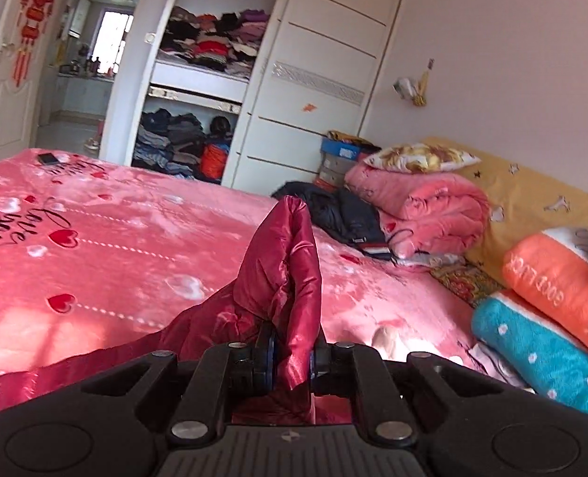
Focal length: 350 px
the bed located at (126,239) camera depth: 76.7 cm.
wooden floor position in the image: Can't see any wooden floor.
